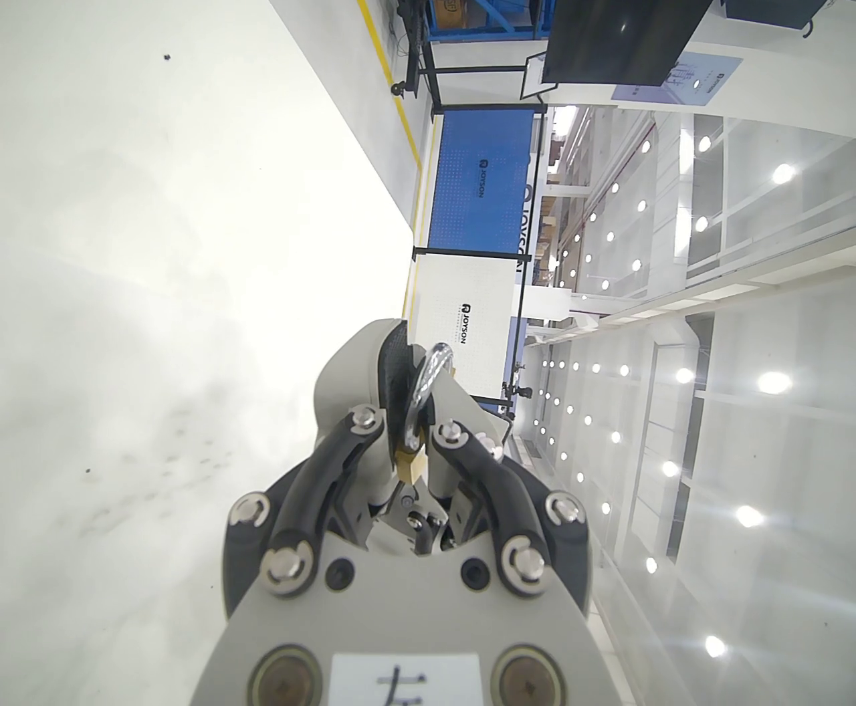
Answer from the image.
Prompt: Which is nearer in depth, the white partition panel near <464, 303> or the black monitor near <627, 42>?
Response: the black monitor

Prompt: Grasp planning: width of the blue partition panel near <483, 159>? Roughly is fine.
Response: about 35 inches

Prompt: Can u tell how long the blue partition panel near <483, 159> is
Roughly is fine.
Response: about 56 inches

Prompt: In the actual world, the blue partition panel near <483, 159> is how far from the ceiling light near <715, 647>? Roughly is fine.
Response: about 248 inches

